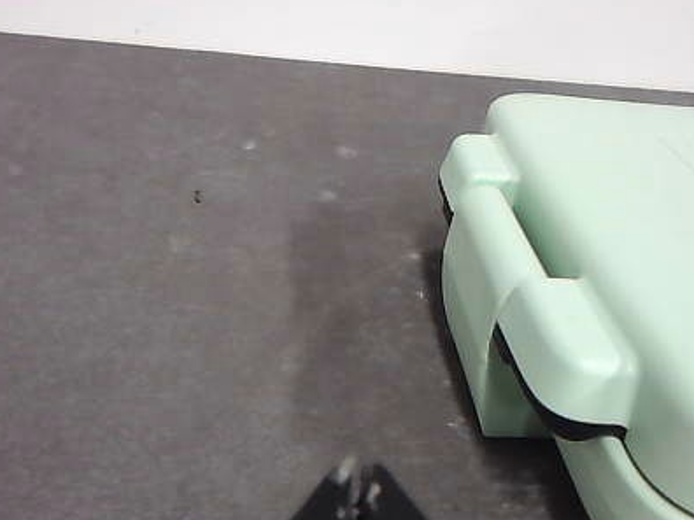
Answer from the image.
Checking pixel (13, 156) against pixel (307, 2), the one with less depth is pixel (13, 156).
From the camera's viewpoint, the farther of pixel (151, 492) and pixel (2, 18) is pixel (2, 18).
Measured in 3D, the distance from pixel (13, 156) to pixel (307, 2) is 0.304 meters.
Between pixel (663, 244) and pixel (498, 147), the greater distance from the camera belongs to pixel (498, 147).
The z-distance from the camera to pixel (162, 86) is 0.601 meters.
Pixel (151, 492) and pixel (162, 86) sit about 0.401 meters from each other.
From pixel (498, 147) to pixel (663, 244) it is 0.103 meters.
